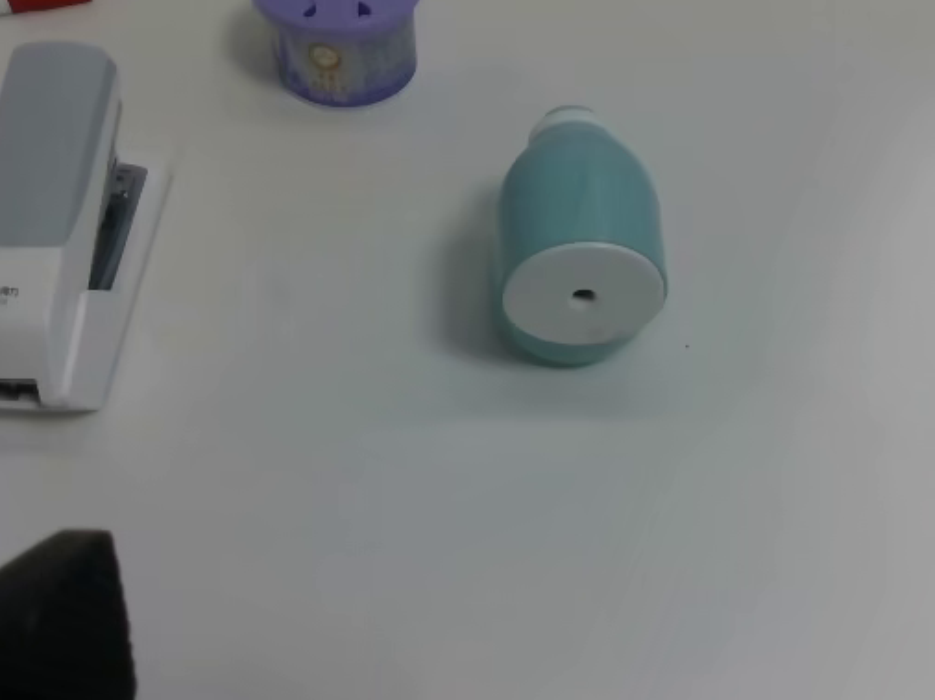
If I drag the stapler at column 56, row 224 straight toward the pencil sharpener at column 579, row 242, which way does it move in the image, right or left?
Right.

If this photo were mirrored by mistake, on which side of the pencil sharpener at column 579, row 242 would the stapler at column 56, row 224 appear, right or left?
Right.

